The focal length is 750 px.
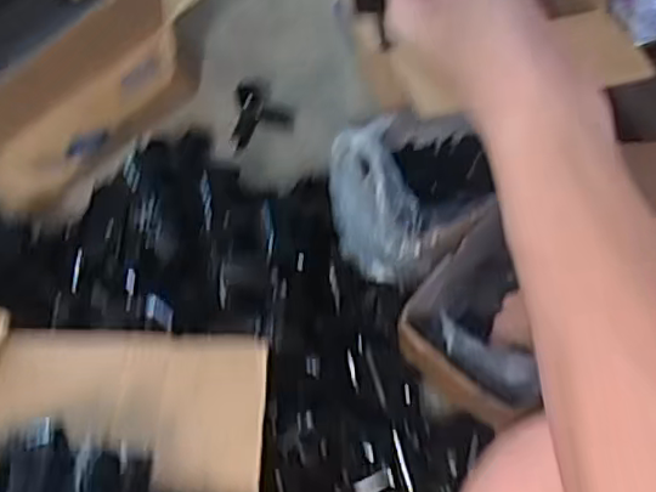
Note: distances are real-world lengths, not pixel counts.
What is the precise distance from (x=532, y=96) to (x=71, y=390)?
53.0 cm

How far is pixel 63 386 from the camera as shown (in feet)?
2.24

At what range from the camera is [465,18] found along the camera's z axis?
0.30 metres

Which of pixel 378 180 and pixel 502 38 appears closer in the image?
pixel 502 38

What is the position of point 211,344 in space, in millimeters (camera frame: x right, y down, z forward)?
(-105, 85, 694)

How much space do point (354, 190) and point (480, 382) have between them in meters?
0.24

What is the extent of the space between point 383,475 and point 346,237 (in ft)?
0.86

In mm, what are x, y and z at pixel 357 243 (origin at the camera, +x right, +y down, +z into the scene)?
(33, -6, 825)

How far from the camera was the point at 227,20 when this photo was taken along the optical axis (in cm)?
109.9

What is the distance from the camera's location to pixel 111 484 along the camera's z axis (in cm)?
56.4

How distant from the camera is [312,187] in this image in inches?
34.68

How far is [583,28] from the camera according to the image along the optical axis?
32.23 inches

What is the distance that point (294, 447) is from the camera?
2.280ft

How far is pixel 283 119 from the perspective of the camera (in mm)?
965

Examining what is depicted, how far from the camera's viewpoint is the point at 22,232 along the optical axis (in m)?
0.87

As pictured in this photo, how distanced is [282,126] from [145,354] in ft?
1.27

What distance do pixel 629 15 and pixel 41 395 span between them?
802 millimetres

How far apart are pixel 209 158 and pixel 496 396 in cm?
45.8

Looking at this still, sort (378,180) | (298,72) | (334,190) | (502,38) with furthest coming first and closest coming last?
(298,72)
(334,190)
(378,180)
(502,38)

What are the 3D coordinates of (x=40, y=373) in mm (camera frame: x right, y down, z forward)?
(-256, 110, 688)

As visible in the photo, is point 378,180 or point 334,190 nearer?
point 378,180

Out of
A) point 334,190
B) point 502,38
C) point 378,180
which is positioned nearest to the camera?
point 502,38
